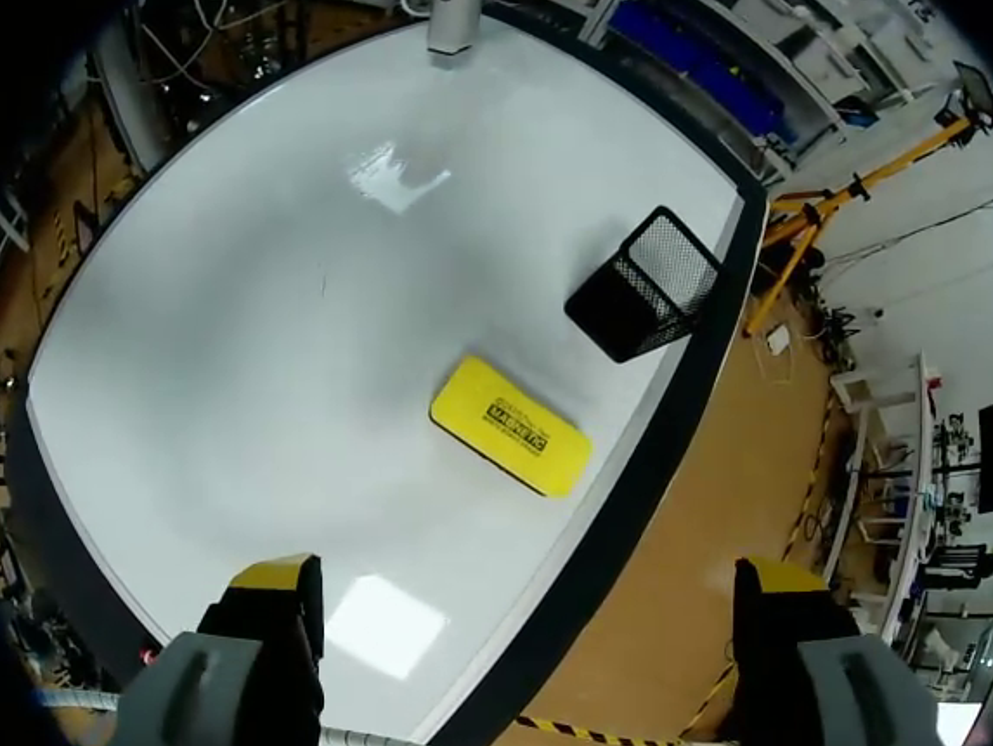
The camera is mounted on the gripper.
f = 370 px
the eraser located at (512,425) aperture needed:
5.1 cm.
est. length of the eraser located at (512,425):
11.3 cm.
